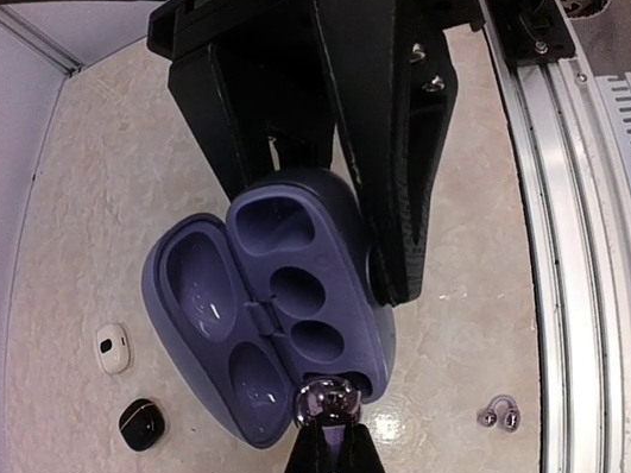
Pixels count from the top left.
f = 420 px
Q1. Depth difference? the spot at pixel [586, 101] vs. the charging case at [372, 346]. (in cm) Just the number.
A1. 19.9

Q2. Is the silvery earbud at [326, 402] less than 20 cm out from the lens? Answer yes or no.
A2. Yes.

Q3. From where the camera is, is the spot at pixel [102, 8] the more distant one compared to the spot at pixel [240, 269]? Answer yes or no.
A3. Yes.

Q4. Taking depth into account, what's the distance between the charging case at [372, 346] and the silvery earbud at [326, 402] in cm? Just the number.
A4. 1.9

